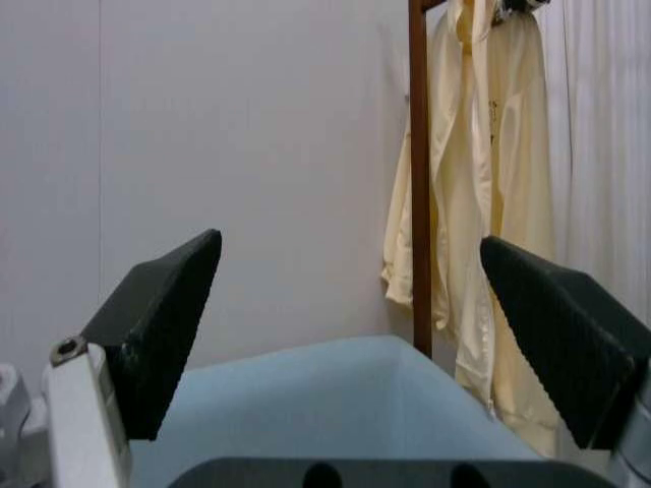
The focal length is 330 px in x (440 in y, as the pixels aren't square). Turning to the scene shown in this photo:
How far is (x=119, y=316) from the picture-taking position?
80mm

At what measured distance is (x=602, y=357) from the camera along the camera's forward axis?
0.254 feet

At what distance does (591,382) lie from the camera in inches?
3.14

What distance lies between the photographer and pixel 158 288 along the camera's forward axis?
0.290 feet

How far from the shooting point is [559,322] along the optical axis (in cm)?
9.0

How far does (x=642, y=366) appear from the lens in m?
0.072

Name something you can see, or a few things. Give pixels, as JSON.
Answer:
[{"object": "post", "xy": [419, 172]}, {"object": "jacket", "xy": [488, 203]}]
